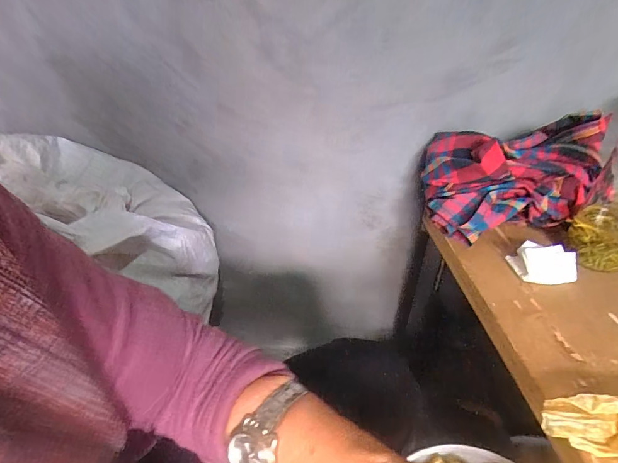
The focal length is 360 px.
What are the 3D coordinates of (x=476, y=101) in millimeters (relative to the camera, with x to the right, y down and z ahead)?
(252, -195, 532)

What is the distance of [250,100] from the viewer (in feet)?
1.740

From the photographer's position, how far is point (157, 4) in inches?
18.54

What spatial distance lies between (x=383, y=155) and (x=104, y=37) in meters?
0.416

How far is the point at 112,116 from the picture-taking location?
1.779 ft

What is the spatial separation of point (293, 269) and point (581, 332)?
48.1 centimetres

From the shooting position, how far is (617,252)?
0.415 metres

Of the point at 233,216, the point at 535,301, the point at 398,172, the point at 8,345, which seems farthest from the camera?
the point at 233,216

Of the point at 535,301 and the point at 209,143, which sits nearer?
the point at 535,301

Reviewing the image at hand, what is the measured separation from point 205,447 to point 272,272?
0.463 metres

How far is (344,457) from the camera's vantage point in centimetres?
22.7

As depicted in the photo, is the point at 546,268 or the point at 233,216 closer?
the point at 546,268

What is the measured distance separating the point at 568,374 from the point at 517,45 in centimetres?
41.7

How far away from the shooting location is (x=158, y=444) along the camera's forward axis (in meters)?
0.359

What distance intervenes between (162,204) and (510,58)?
1.808 feet

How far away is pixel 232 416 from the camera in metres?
0.263

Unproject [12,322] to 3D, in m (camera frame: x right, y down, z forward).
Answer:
(-0.130, 0.040, 0.163)

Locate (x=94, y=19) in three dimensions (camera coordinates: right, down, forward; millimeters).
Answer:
(-270, -269, 466)

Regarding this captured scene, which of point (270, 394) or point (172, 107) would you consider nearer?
point (270, 394)

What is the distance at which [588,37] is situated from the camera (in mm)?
486

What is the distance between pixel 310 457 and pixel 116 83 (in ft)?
1.736

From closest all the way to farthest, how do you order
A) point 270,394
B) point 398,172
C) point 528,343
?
1. point 270,394
2. point 528,343
3. point 398,172

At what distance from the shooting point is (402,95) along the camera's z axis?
50.7 centimetres
